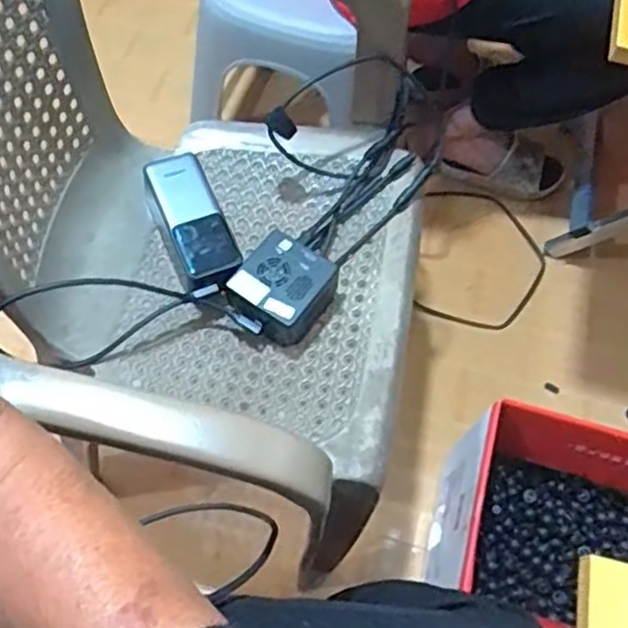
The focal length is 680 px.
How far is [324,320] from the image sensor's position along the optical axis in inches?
25.13

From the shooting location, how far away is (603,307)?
3.328 ft

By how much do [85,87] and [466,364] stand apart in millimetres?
622

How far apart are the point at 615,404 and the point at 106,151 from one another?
2.413 feet

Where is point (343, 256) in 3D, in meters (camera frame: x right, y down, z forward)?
(0.029, -0.056, 0.670)

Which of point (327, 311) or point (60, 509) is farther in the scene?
point (327, 311)

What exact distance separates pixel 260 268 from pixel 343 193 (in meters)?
0.133

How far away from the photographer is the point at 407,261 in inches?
26.09

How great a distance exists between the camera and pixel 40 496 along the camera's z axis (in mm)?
275

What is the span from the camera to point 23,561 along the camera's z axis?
263 millimetres

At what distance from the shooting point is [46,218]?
594mm

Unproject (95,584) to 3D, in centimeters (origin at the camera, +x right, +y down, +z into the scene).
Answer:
(-8.2, 10.1, 25.5)

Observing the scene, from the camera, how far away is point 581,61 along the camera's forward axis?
0.854m

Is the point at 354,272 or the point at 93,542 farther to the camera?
the point at 354,272

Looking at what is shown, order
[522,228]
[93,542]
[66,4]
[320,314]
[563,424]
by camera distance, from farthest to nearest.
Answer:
[522,228] → [563,424] → [320,314] → [66,4] → [93,542]

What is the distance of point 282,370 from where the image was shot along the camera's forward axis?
610mm

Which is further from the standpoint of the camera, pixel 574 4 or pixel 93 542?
pixel 574 4

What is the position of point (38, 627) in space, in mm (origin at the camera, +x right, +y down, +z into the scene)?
(-104, 118, 258)

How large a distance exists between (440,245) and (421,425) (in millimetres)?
281

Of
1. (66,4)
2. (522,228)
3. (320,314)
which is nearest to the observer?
(66,4)

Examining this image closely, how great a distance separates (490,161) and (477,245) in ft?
0.448

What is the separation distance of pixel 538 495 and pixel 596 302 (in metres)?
0.345

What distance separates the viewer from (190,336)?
24.57 inches
